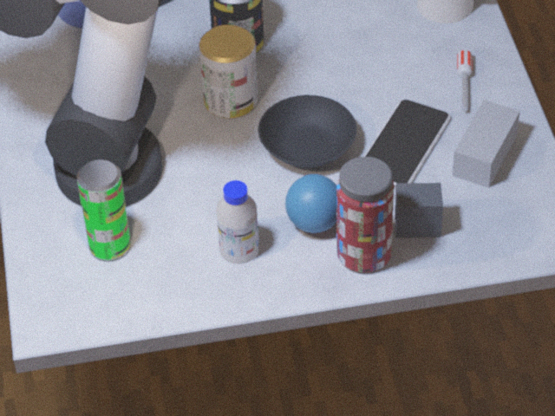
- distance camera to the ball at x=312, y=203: 199cm
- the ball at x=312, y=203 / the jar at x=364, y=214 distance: 10cm
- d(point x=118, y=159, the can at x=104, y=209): 9cm
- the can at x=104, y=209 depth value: 195cm
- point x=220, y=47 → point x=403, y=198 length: 33cm
